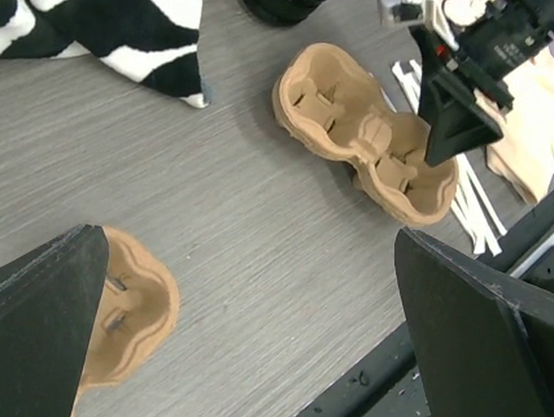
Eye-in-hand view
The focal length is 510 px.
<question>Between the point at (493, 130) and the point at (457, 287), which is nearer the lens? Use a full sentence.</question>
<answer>Out of the point at (457, 287) and the point at (493, 130), closest to the camera is the point at (457, 287).</answer>
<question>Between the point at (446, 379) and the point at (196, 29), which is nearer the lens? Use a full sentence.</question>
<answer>Out of the point at (196, 29) and the point at (446, 379), closest to the camera is the point at (446, 379).</answer>
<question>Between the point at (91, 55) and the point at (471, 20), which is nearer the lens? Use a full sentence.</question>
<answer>Out of the point at (471, 20) and the point at (91, 55), closest to the camera is the point at (91, 55).</answer>
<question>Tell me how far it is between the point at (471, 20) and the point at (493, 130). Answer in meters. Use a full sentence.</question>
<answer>The estimated distance from the point at (493, 130) to the point at (471, 20) is 0.267 meters.</answer>
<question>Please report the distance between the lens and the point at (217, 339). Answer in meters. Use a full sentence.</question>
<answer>From the lens, the point at (217, 339) is about 0.454 meters away.</answer>
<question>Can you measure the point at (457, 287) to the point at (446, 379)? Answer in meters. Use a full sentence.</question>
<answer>The distance of the point at (457, 287) from the point at (446, 379) is about 0.022 meters.</answer>
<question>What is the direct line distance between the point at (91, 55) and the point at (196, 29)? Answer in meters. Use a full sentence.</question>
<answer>The real-world distance between the point at (91, 55) and the point at (196, 29) is approximately 0.099 meters.</answer>
